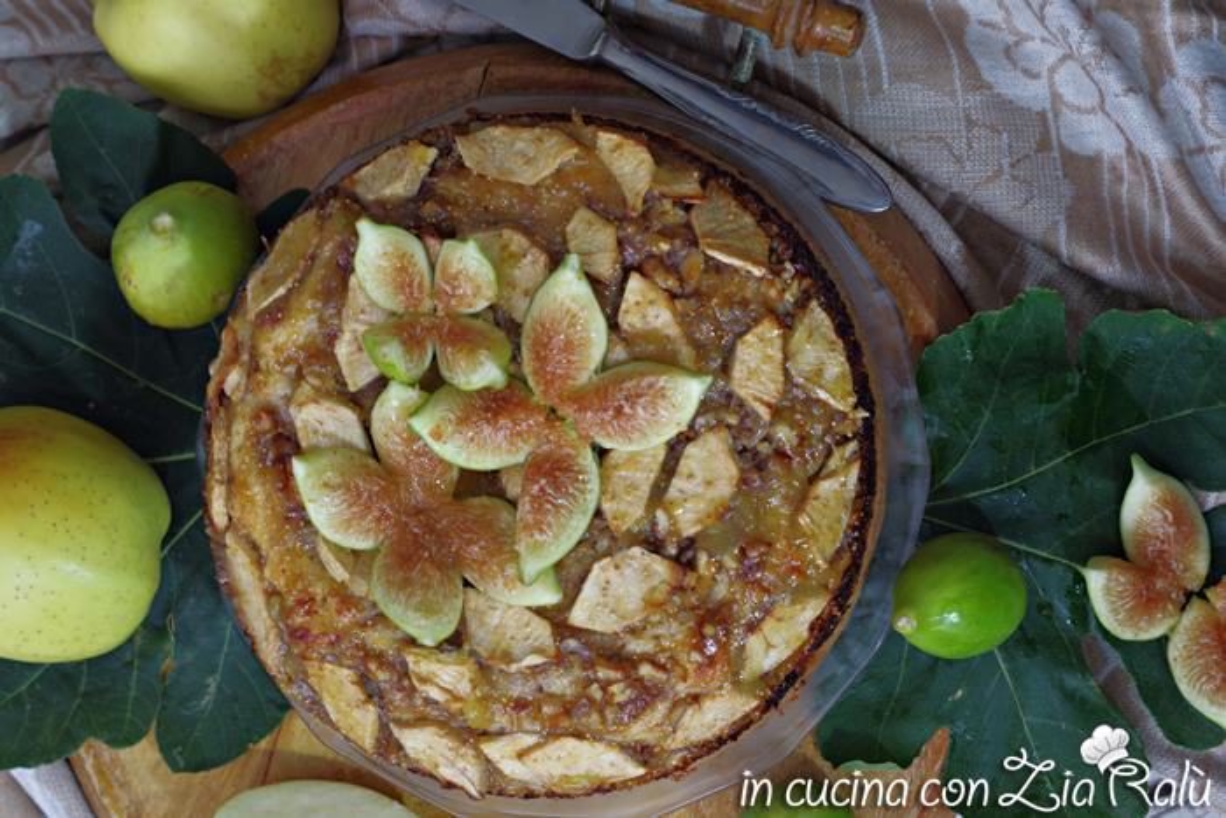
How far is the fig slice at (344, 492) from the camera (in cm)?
86.8
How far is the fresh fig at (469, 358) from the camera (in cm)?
86.2
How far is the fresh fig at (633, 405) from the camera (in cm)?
86.8
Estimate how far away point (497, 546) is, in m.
0.860
